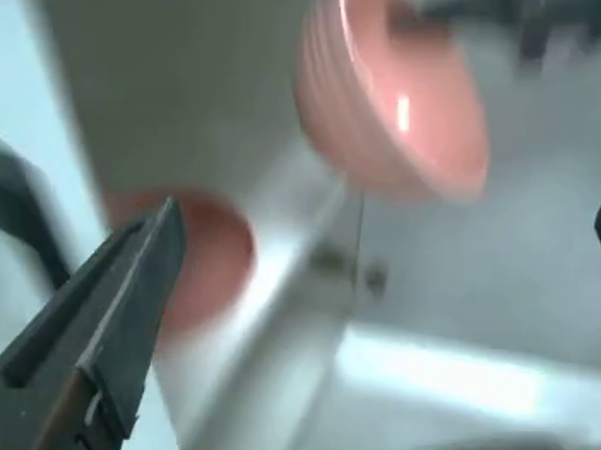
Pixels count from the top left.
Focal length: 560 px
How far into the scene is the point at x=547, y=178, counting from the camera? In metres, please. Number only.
0.555
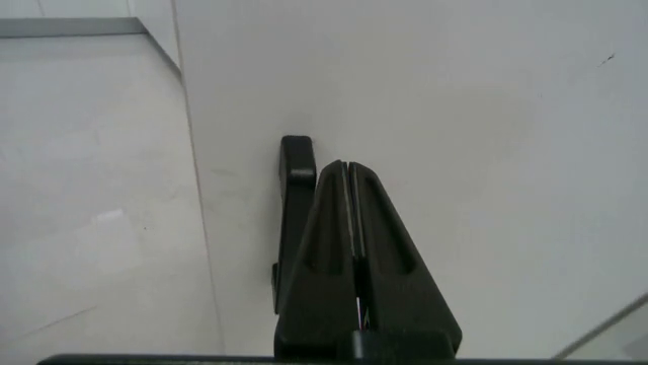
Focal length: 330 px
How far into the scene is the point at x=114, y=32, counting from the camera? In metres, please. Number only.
1.624
